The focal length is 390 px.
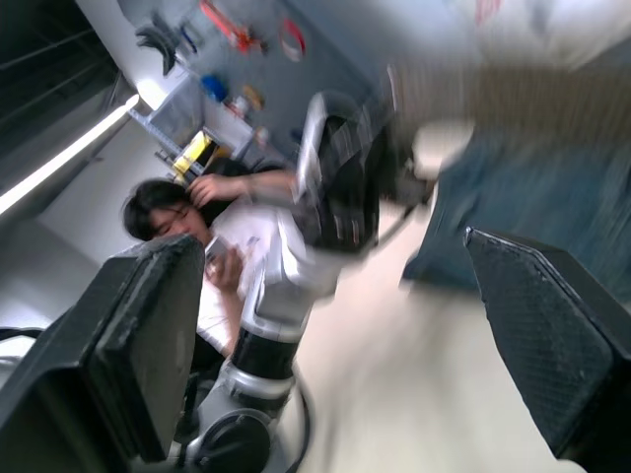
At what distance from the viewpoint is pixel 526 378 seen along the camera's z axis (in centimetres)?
7.4

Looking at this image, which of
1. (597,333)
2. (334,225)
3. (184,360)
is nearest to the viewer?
(597,333)

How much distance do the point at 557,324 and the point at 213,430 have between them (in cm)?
28.4

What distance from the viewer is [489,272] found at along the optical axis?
9.2 cm

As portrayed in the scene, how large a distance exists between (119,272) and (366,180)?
0.553 ft

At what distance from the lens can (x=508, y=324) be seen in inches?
3.23

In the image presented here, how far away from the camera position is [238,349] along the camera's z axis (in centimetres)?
31.3

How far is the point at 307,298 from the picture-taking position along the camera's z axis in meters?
0.30

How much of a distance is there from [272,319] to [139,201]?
0.81 m

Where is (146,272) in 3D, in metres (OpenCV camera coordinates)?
(-0.031, 0.007, 0.069)

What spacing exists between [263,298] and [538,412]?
0.784 feet

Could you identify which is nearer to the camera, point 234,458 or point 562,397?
point 562,397

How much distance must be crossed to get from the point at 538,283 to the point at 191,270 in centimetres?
7.2

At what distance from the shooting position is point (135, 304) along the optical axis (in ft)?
0.20

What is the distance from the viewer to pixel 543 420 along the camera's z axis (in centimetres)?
7.0

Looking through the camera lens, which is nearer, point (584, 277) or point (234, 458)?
point (584, 277)

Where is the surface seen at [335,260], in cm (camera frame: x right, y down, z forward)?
(1.1, 1.7, 23.9)

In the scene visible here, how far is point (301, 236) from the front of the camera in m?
0.24

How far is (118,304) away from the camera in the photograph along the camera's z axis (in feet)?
0.20

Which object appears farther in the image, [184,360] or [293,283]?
[293,283]

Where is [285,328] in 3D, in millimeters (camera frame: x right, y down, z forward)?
(-26, 76, 307)

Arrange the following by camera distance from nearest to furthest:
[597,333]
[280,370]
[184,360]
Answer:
[597,333], [184,360], [280,370]

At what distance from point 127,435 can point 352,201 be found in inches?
6.94
